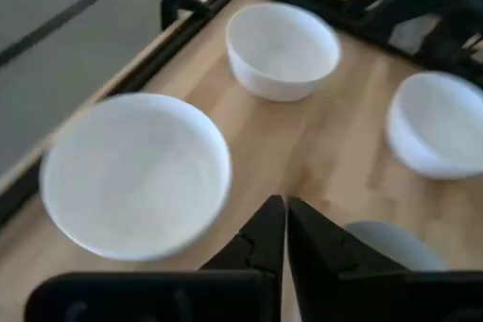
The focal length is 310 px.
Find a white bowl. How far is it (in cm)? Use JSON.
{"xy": [135, 171], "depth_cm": 33.0}
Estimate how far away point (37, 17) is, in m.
1.593
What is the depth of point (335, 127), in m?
0.434
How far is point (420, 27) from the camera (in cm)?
56.1
